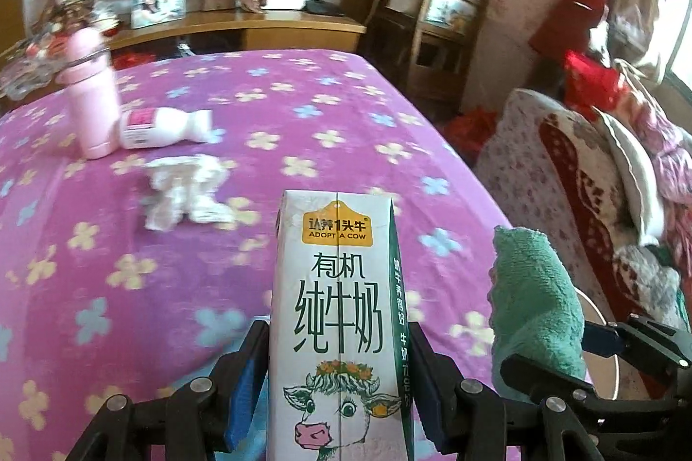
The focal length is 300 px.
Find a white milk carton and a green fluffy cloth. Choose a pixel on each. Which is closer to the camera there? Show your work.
White milk carton: at (340, 401), depth ≈ 8.6 cm
Green fluffy cloth: at (538, 322), depth ≈ 12.4 cm
Compare the depths: 8.6 < 12.4
Closer to the camera: white milk carton
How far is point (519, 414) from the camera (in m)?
0.067
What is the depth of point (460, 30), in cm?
105.3
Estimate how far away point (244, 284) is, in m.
0.223
